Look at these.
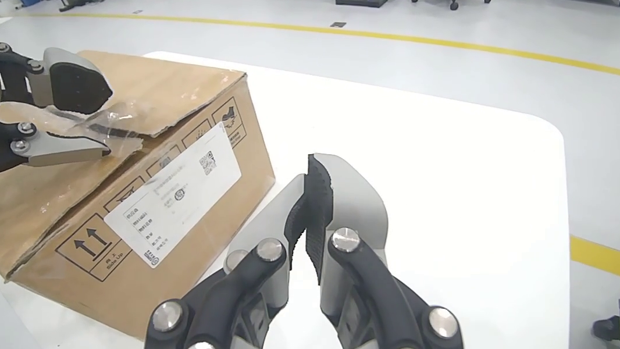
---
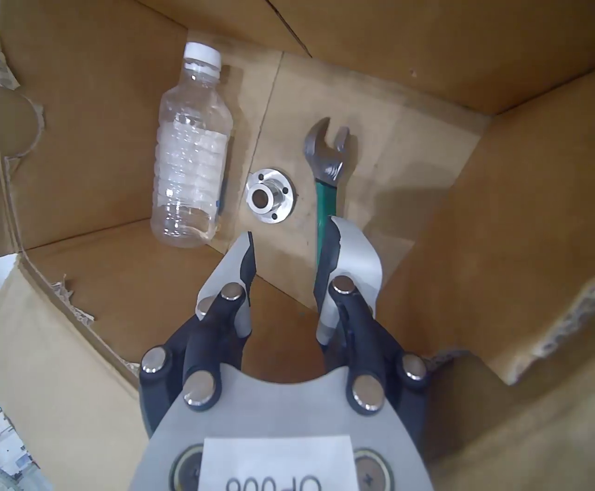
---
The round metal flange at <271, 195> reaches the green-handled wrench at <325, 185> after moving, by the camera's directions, 0.046 meters to the right, 0.002 meters up and 0.032 meters back.
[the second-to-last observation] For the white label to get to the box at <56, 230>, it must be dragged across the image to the left.
